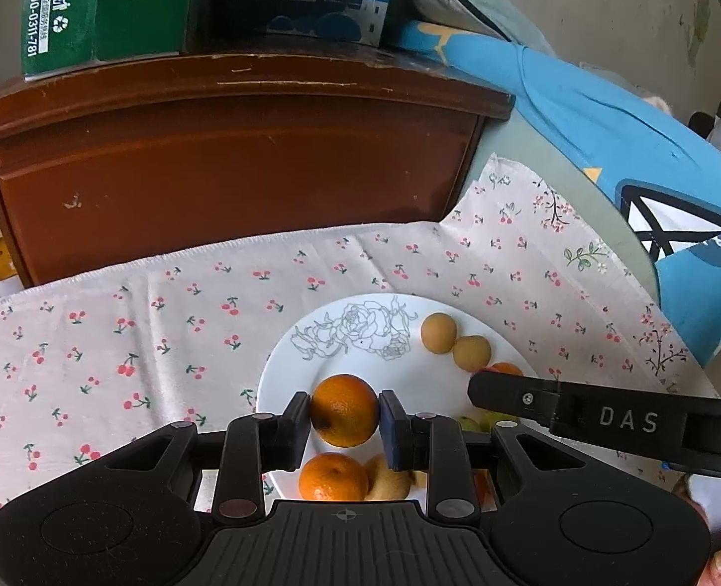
The spot at pixel column 54, row 381: less than 10 centimetres from camera? Reply YES or NO. NO
The cherry-print cloth at pixel column 147, row 315: less than 30 centimetres from camera? Reply YES or NO. YES
The spot at pixel column 69, row 322: less than 10 centimetres from camera? Reply YES or NO. NO
The white plate at pixel column 292, row 359: less than 30 centimetres from camera? Reply YES or NO. YES
The brown wooden cabinet at pixel column 228, row 165: less than 10 centimetres from camera? Reply YES or NO. NO
The dark blue box at pixel column 296, row 2: less than 70 centimetres from camera? Reply YES or NO. YES
Estimate the distance from the camera to the mandarin at pixel column 344, row 409. Measure in cm. Answer in a sentence. Measured from the camera, the mandarin at pixel column 344, row 409 is 13.7 centimetres away.
